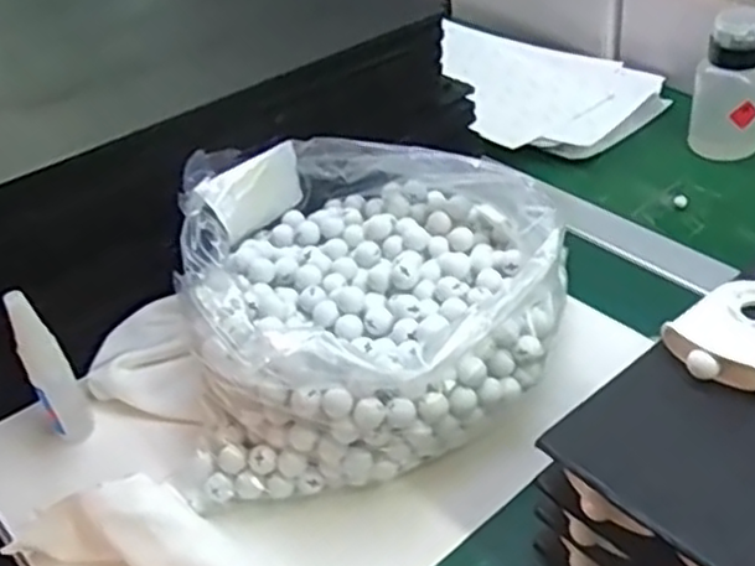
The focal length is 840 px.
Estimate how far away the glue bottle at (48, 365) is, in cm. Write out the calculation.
Edges: (9, 291), (83, 439)
Physical span: about 10.0 cm
Span in pixels = sqrt((83 - 9)^2 + (439 - 291)^2) = 165 px
Distance = focal length * physical span / span in pixels = 840 * 10.0 / 165 = 50.9 cm
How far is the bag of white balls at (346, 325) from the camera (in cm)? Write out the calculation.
Edges: (176, 288), (567, 288)
Physical span: about 24.4 cm
Span in pixels = 567 - 176 = 391 px
Distance = focal length * physical span / span in pixels = 840 * 24.4 / 391 = 52.4 cm
